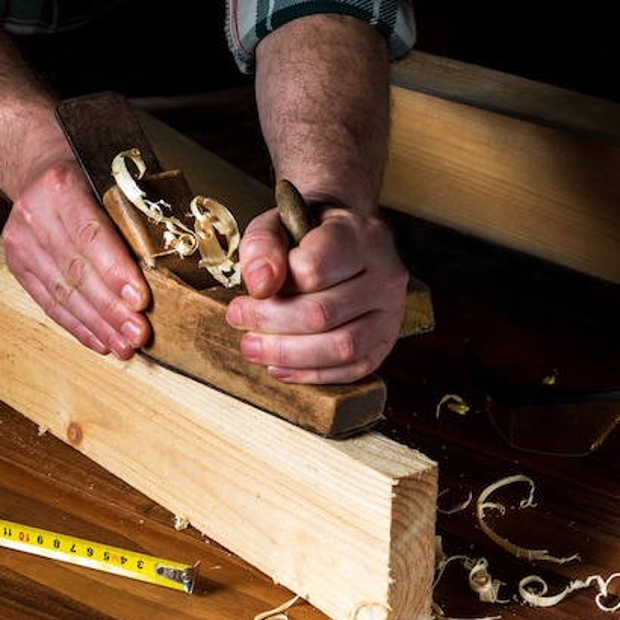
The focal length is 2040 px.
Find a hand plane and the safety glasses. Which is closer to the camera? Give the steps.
Hand plane: pixel (192, 286), depth ≈ 119.7 cm
Safety glasses: pixel (595, 410), depth ≈ 132.4 cm
Compare the depths: 119.7 < 132.4
Closer: hand plane
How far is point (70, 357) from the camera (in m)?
1.32
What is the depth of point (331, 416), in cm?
113.7
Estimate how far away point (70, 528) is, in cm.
125.2
